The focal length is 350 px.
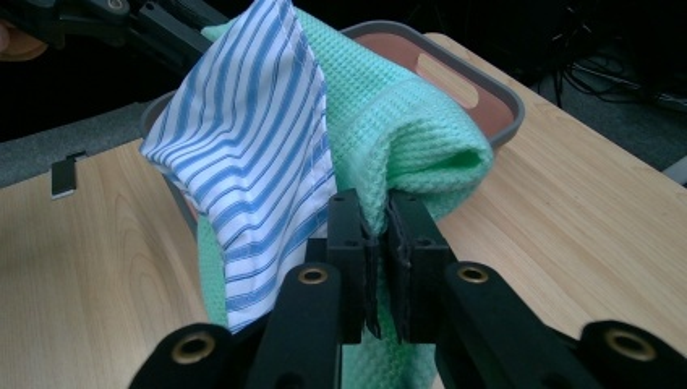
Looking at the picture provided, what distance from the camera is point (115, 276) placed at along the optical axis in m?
0.29

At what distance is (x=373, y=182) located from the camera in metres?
0.10

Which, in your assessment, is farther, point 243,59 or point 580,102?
point 580,102

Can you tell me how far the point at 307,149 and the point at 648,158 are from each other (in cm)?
163.1

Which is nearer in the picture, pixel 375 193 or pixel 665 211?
pixel 375 193

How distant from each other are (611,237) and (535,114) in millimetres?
167

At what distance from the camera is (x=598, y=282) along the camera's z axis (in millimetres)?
286

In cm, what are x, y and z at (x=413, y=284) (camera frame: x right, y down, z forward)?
(1.5, 2.0, 7.6)

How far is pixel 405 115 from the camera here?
0.355 ft

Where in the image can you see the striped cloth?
[243,146]

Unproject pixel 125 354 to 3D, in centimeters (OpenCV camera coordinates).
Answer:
(-15.8, 11.6, 25.4)

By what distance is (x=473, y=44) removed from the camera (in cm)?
154.3

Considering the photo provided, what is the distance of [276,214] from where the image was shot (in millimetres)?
124

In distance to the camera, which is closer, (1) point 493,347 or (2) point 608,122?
(1) point 493,347

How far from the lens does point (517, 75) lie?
1.52 metres

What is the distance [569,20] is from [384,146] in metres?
1.66

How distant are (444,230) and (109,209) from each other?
12.35 inches

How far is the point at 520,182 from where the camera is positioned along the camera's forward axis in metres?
0.35
